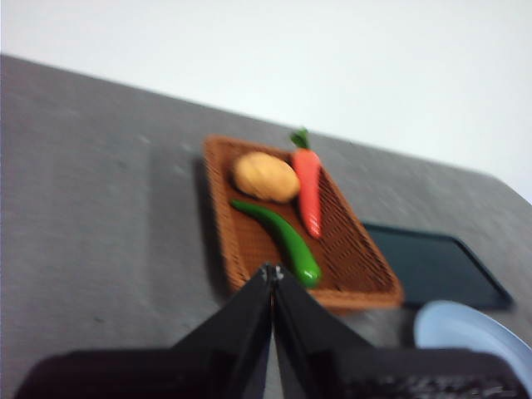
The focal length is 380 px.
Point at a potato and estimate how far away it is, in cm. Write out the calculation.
Pixel: (261, 174)
Opposite edges: (233, 165), (299, 189)
Size in pixels = sqrt((299 - 233)^2 + (189 - 165)^2) = 70 px
Real size: about 9.6 cm
Depth = focal length * real size / size in pixels = 380 * 9.6 / 70 = 52.1 cm
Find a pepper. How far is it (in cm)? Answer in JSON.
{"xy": [305, 268], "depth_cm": 40.5}
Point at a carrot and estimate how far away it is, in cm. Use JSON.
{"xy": [305, 161], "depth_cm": 54.4}
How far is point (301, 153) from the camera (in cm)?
55.2
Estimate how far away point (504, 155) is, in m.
1.11
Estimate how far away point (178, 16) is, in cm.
64.7
